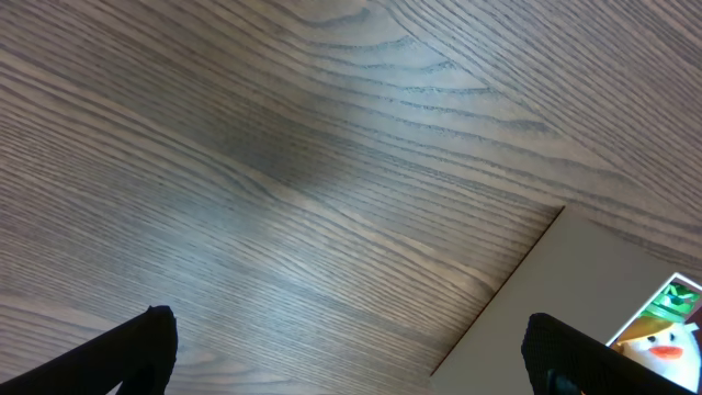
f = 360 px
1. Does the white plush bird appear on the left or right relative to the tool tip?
right
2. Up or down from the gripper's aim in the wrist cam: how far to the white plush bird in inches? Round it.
6 in down
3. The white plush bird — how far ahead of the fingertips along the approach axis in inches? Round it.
5 in
